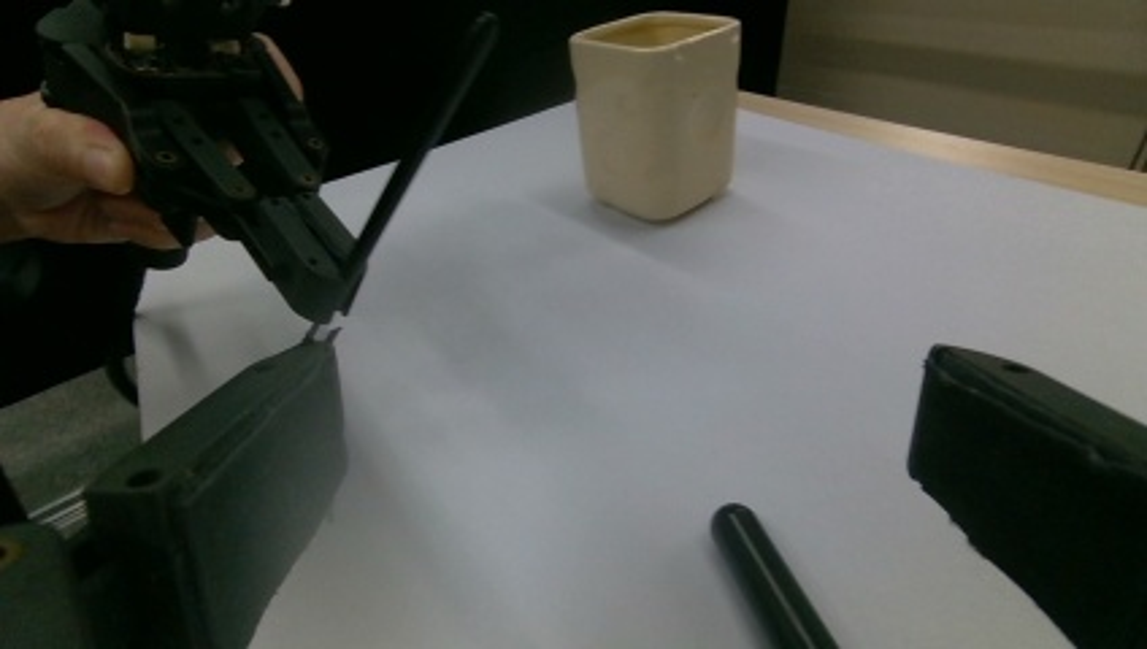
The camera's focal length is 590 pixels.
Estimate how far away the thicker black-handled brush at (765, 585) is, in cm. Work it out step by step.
Real size ≈ 1.4 cm
Edge pixels: (749, 596), (790, 570)
Apparent size = sqrt((790 - 749)^2 + (596 - 570)^2) = 49 px
Depth = focal length * real size / apparent size = 590 * 1.4 / 49 = 16.9 cm
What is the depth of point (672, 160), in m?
0.352
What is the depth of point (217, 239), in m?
0.451
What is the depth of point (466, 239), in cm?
39.7
